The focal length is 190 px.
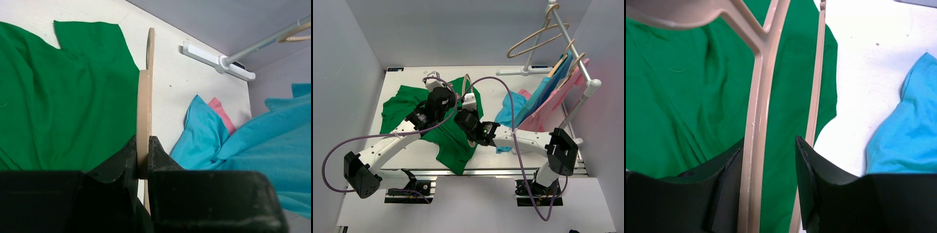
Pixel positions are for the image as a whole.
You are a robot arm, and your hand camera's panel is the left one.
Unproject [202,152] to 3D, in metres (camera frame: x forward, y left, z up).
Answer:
(0.536, -0.142, -0.095)

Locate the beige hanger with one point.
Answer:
(145, 97)

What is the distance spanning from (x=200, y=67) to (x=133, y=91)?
0.292 metres

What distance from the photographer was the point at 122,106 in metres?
0.438

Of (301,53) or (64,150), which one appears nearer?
(64,150)

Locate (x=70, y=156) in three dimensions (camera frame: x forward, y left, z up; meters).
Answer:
(0.354, 0.152, -0.071)

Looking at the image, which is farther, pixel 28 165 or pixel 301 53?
pixel 301 53

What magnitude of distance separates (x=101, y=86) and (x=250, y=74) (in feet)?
2.019

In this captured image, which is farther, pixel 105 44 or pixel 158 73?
pixel 158 73

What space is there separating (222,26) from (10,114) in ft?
2.027

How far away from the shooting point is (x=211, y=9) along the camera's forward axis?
55.2 cm

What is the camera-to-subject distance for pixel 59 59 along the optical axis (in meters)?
0.380

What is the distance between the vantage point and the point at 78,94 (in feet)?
1.289

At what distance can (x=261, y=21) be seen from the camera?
0.578 metres

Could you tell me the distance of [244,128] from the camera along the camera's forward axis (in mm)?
565

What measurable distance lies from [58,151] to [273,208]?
373 mm

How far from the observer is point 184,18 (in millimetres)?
584

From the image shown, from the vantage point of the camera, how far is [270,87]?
741 millimetres
